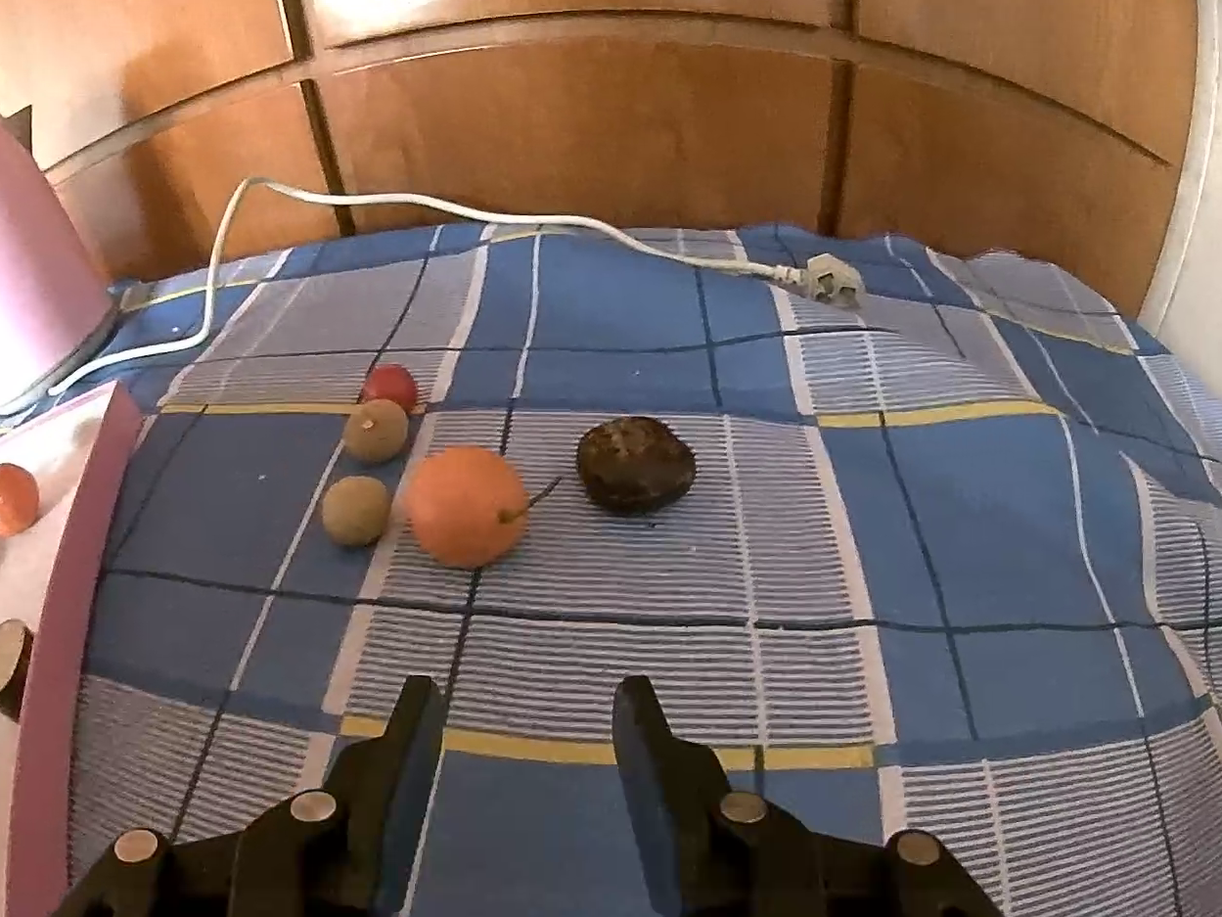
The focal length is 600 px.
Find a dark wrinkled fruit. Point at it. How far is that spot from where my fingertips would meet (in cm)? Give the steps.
Where the fingertips would meet: at (531, 697), depth ≈ 12.9 cm
Dark wrinkled fruit: at (634, 464), depth ≈ 21.0 cm
Ahead = object depth - fingertip depth = 21.0 - 12.9 = 8.1 cm
Right of the fingertips ≈ 3.7 cm
Down from the fingertips ≈ -6.0 cm
Total distance = sqrt(ahead^2 + right^2 + down^2) = sqrt(8.1^2 + 3.7^2 + (-6.0)^2) = 10.7 cm
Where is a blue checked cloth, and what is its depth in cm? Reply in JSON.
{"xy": [981, 579], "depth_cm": 18.1}
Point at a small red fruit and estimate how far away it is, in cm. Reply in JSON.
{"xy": [394, 385], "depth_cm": 26.1}
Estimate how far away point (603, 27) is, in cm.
29.6
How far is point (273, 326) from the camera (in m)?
0.342
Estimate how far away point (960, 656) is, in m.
0.163
